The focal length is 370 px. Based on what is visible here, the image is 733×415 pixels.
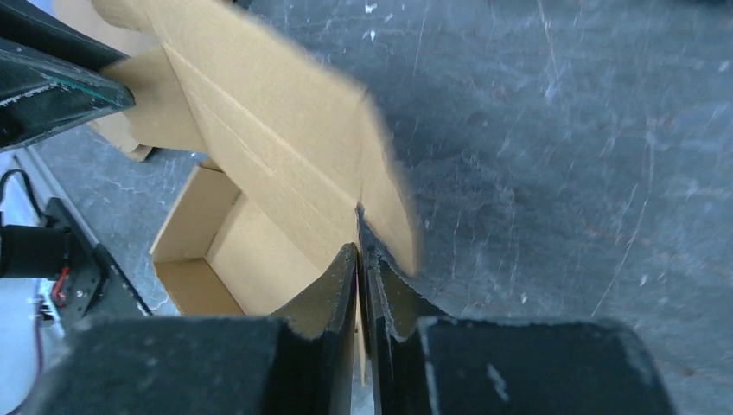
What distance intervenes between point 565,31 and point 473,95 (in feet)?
0.206

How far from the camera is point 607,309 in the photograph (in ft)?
0.625

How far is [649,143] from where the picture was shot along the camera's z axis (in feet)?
0.630

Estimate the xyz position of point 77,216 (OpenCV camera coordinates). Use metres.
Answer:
(-0.383, 0.010, 0.494)

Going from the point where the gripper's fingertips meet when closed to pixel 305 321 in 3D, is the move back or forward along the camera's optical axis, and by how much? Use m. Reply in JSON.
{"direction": "back", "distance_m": 0.075}

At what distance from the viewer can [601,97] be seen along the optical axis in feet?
0.677

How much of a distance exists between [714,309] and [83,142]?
26.26 inches

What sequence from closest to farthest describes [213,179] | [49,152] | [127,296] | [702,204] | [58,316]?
1. [702,204]
2. [213,179]
3. [127,296]
4. [58,316]
5. [49,152]

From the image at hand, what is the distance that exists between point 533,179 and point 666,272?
7.8 cm

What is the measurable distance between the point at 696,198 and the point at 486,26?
0.156 meters

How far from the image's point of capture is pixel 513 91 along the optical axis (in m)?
0.231

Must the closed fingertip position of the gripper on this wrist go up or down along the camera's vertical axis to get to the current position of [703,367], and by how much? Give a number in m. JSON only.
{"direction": "down", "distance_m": 0.056}

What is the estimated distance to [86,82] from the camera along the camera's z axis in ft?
0.665

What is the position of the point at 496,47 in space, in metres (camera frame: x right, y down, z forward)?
(0.086, -0.105, 0.241)

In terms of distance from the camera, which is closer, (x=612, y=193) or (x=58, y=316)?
(x=612, y=193)

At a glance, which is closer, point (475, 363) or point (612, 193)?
point (475, 363)

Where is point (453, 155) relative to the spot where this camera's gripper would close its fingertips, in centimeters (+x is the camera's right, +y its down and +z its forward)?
(6.0, -5.2, 9.5)

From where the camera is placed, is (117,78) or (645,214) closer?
(645,214)

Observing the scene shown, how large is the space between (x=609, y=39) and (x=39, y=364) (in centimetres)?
67.7

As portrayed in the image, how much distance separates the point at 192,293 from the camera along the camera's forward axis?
308mm

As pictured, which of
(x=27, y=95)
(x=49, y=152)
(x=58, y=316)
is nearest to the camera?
(x=27, y=95)

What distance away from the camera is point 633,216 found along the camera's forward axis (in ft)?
0.626

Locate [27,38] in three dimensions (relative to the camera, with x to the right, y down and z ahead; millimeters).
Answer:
(-191, -96, 211)

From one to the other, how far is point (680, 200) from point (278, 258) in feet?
0.841

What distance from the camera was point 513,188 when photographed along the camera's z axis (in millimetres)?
223

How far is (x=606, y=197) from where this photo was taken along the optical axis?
198 mm

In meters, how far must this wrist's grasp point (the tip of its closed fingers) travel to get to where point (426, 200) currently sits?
0.111
